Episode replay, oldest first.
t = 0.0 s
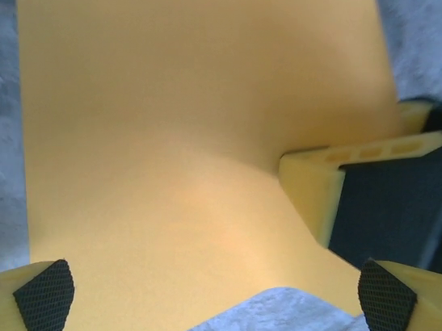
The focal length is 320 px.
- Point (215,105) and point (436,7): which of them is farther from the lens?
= point (436,7)
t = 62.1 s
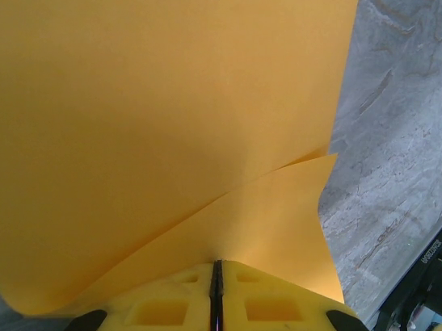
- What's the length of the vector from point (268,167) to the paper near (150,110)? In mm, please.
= 44
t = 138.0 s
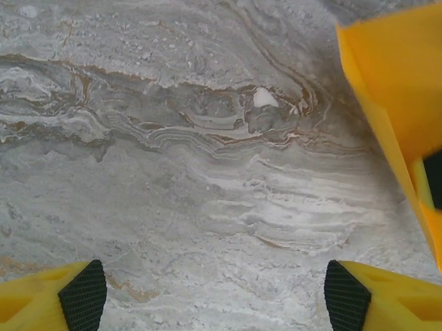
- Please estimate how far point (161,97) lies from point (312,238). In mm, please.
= 150
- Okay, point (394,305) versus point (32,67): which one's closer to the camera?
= point (394,305)
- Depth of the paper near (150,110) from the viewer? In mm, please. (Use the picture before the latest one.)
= 60
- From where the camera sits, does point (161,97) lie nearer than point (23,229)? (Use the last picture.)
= no
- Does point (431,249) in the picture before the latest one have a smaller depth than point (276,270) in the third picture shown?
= no
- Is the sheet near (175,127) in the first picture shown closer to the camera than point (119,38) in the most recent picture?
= yes
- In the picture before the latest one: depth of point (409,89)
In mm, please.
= 146
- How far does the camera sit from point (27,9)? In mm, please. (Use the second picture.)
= 42
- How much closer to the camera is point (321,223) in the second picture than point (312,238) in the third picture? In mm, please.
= 100
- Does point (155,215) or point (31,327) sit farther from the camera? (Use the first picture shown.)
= point (155,215)
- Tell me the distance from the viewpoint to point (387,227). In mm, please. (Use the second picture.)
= 208
